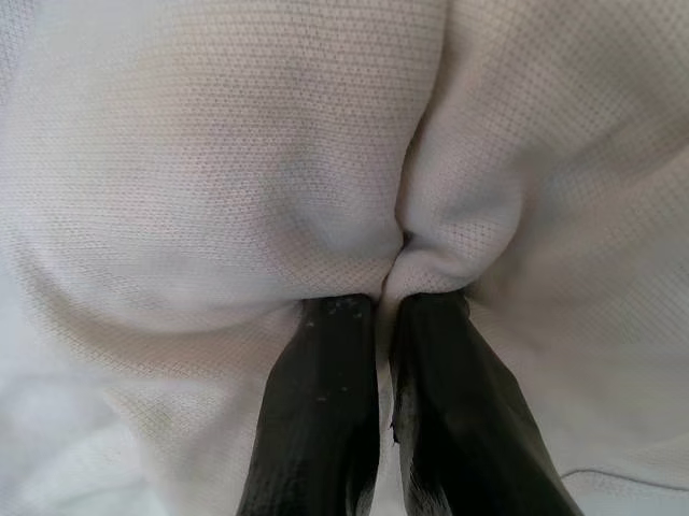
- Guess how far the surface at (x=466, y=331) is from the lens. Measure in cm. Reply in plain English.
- The surface at (x=466, y=331) lies at roughly 6.6 centimetres from the camera.
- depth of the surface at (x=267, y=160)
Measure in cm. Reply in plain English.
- From where the picture was taken, the surface at (x=267, y=160) is about 6.0 centimetres away.
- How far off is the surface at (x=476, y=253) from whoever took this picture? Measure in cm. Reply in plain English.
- The surface at (x=476, y=253) sits 7.1 centimetres from the camera.
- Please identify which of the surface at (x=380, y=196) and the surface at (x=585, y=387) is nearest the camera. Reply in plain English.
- Of the surface at (x=380, y=196) and the surface at (x=585, y=387), the lower depth value goes to the surface at (x=380, y=196).
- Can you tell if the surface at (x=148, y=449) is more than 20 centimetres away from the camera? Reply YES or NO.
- NO
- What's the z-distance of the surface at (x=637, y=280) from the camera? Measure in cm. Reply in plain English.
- Seen from the camera, the surface at (x=637, y=280) lies at a depth of 7.2 centimetres.
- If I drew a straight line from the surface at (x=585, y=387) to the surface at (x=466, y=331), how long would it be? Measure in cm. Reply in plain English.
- In the real scene, the surface at (x=585, y=387) and the surface at (x=466, y=331) are separated by 5.2 centimetres, point to point.
